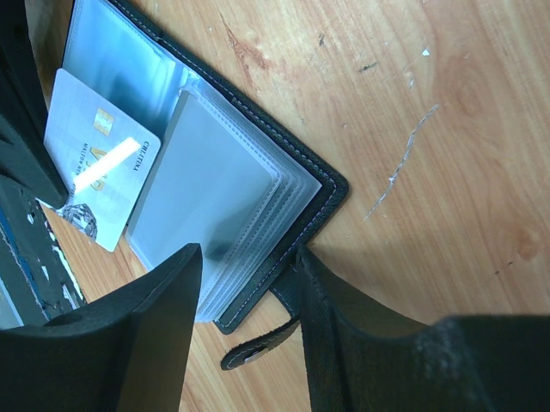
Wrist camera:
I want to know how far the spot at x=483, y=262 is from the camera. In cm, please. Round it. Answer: 12cm from the camera.
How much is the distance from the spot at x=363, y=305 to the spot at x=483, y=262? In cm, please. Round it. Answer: Looks like 6cm.
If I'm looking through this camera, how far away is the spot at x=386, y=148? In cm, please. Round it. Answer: 12cm, roughly.
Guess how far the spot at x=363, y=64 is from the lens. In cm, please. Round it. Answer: 12cm or so.
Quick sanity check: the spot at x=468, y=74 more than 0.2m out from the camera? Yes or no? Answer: no
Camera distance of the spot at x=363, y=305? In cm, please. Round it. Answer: Roughly 8cm.
